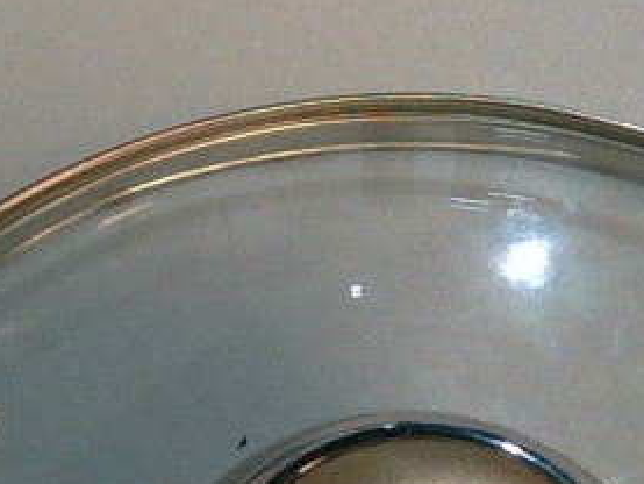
So which is further, point column 449, row 36 or point column 187, row 308? Answer in JSON. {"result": "point column 449, row 36"}
What's the camera depth reading for point column 105, row 52 (cm)? Answer in JSON. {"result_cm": 22.3}
For this photo, is point column 331, row 371 or point column 347, row 478 closer to the camera? Answer in JSON. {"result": "point column 347, row 478"}
